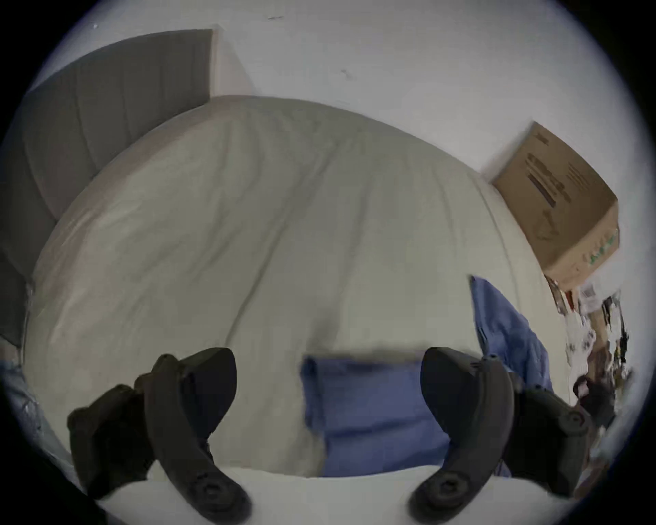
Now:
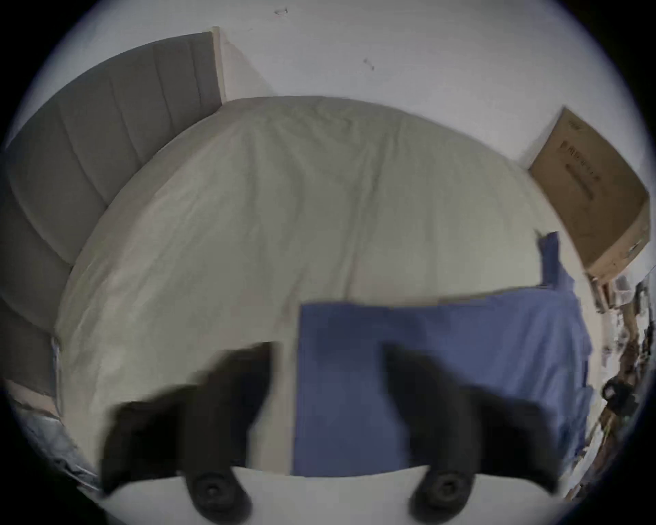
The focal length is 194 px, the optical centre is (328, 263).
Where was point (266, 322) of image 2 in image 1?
[212, 254]
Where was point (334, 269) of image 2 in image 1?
[273, 222]
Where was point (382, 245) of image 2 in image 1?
[317, 210]
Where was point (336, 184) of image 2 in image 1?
[290, 166]
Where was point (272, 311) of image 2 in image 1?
[218, 247]
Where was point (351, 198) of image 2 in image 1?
[299, 177]
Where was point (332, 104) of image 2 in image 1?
[306, 108]
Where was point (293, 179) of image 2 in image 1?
[255, 161]
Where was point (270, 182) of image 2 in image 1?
[236, 162]
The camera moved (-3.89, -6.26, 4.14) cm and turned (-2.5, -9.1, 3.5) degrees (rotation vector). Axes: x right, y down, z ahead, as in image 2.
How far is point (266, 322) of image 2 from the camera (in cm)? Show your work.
In image 1: (212, 254)
Lens distortion: too large to triangulate
Depth ≈ 16.1 cm
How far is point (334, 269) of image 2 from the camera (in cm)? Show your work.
In image 1: (273, 222)
Lens distortion: small
Corrected for the turn = (273, 222) rotated by (2.5, 9.1, -3.5) degrees = (302, 217)
Disparity in y = 217 - 269 = -52 px
Pixels from centre = 217 - 263 = -46 px
Depth = (focal length * move down - pixels from centre * move ahead) / disparity = (194 * (-6.26) - (-46) * 4.14) / (-52) = (-1214.44 - (-190.44)) / (-52) = -1024 / (-52) = 19.7 cm
